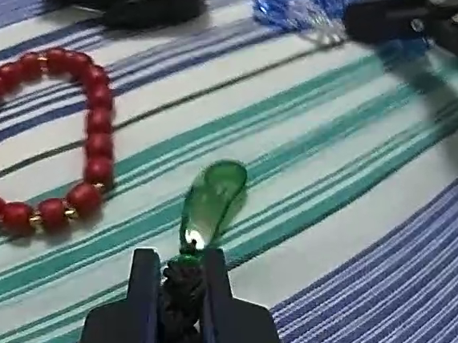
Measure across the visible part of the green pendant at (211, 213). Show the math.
Physical size ≈ 1.5 cm
Endpoints: (184, 196), (229, 224)
Apparent size = √((229 − 184)² + (224 − 196)²) = 53 px
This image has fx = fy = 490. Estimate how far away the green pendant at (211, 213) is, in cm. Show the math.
Depth = focal length × physical size / apparent size = 490 × 1.5 / 53 = 13.9 cm
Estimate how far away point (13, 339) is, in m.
0.116
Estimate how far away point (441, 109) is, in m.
0.172
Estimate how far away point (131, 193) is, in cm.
14.7
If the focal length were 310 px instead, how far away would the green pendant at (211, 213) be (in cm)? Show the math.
Depth = focal length × physical size / apparent size = 310 × 1.5 / 53 = 8.8 cm
